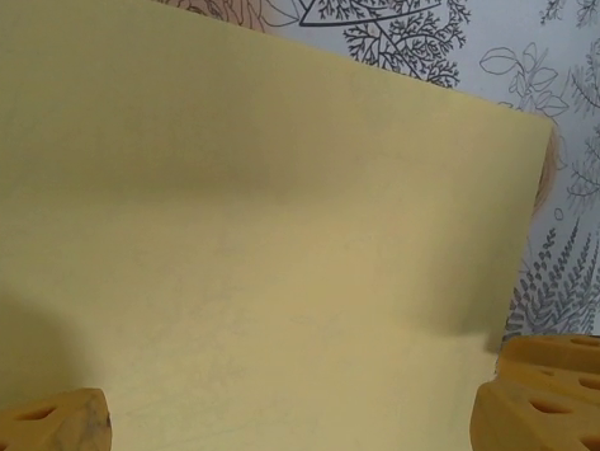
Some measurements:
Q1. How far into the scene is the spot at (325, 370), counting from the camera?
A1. 0.144 m

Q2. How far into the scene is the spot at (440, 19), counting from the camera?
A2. 0.141 m

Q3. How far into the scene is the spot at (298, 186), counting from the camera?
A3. 0.122 m

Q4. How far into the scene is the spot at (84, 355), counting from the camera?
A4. 0.098 m

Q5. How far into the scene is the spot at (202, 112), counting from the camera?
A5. 0.102 m

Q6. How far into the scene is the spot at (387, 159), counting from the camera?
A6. 0.140 m

